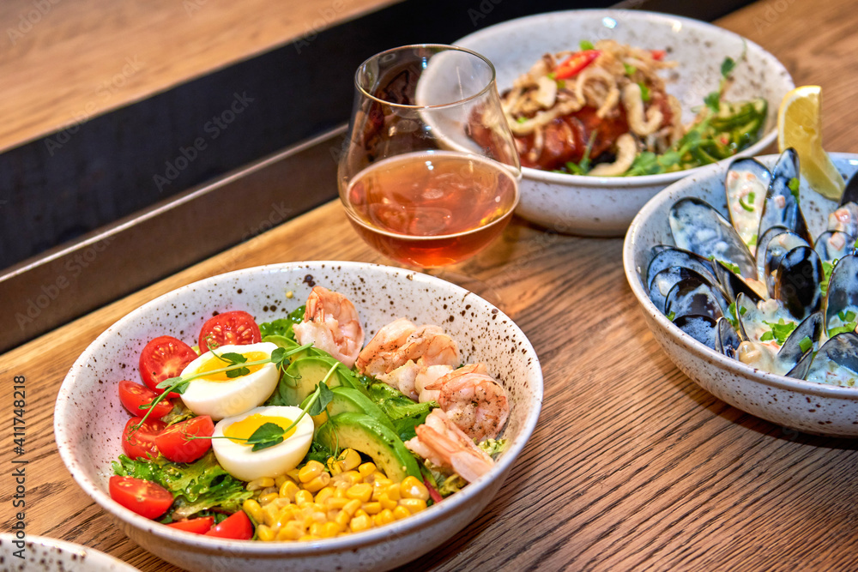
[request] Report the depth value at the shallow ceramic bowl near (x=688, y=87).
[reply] 30.7 inches
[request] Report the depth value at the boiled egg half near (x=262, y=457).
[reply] 18.9 inches
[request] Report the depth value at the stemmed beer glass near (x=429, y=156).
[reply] 23.3 inches
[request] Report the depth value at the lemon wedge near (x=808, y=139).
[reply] 24.5 inches
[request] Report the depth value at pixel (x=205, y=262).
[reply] 26.5 inches
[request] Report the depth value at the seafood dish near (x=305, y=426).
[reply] 19.5 inches
